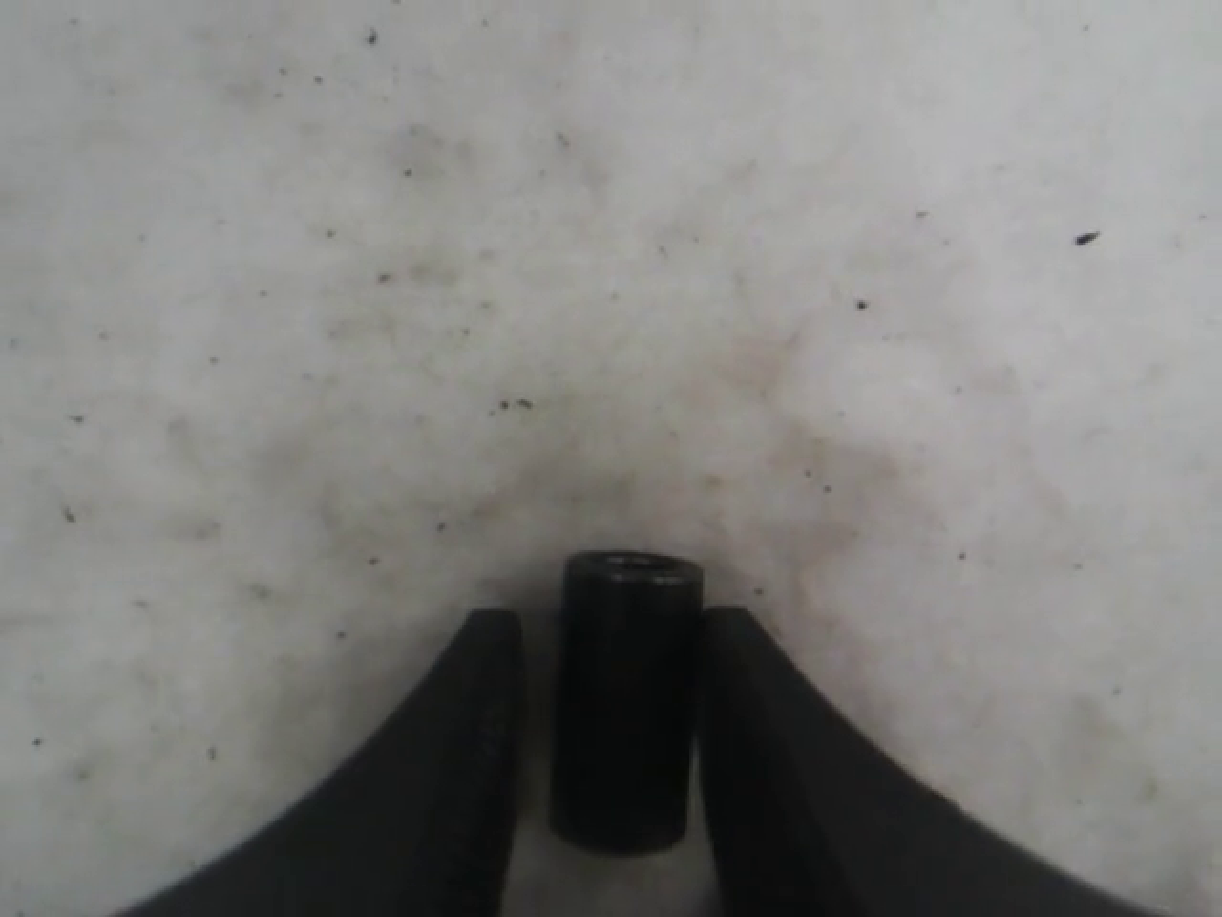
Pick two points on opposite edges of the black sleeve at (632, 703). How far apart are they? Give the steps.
Physical size ≈ 1.7 cm
Edge pixels: (554, 698), (693, 708)
Apparent size = √((693 - 554)² + (708 - 698)²) = 139 px
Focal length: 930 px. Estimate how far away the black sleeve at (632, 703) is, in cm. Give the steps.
Depth = focal length × physical size / apparent size = 930 × 1.7 / 139 = 11.4 cm
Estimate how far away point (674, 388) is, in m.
0.125
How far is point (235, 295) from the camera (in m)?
0.118
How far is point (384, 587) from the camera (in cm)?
12.2
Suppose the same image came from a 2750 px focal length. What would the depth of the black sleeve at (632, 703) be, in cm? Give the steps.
Depth = focal length × physical size / apparent size = 2750 × 1.7 / 139 = 33.6 cm
